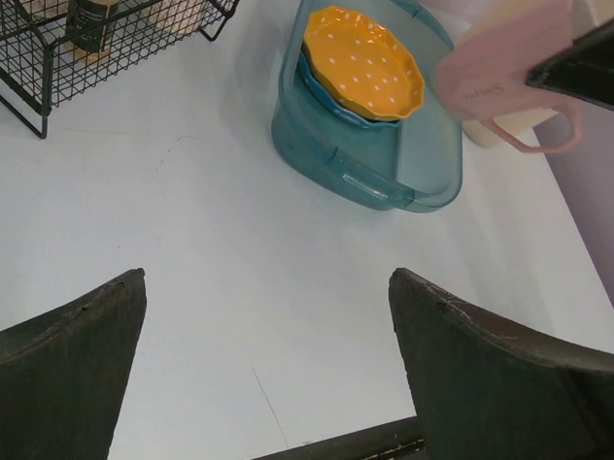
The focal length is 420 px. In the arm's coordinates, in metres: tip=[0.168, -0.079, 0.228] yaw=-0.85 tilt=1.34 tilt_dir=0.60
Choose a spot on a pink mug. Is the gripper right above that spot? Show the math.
Pink mug: pixel (484, 91)
Going straight down, the gripper lands at: (143, 362)
Gap right in the image ≈ 0.214 m
Gap up in the image ≈ 0.202 m
Image right, in the arm's axes = (cos(yaw), sin(yaw)) = (cos(-0.85), sin(-0.85)) = (0.660, -0.751)
Image up, in the arm's axes = (-sin(yaw), cos(yaw)) = (0.751, 0.660)
Move = gap right * image right + gap up * image up = 0.214 * (0.660, -0.751) + 0.202 * (0.751, 0.660) = (0.293, -0.027) m
Target = tip + move = (0.168, -0.079) + (0.293, -0.027) = (0.461, -0.106) m
Length of the move = sqrt(0.293^2 + (-0.027)^2) = 0.294 m
Lined up (within 0.02 m)? 0.294 >= 0.02, so no
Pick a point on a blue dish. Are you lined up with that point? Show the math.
Blue dish: pixel (346, 115)
Going straight down, the gripper lands at: (143, 362)
Gap right in the image ≈ 0.218 m
Gap up in the image ≈ 0.321 m
Image right, in the arm's axes = (cos(yaw), sin(yaw)) = (cos(-0.85), sin(-0.85)) = (0.660, -0.751)
Image up, in the arm's axes = (-sin(yaw), cos(yaw)) = (0.751, 0.660)
Move = gap right * image right + gap up * image up = 0.218 * (0.660, -0.751) + 0.321 * (0.751, 0.660) = (0.385, 0.048) m
Target = tip + move = (0.168, -0.079) + (0.385, 0.048) = (0.553, -0.031) m
Length of the move = sqrt(0.385^2 + 0.048^2) = 0.388 m
Lined up (within 0.02 m)? 0.388 >= 0.02, so no
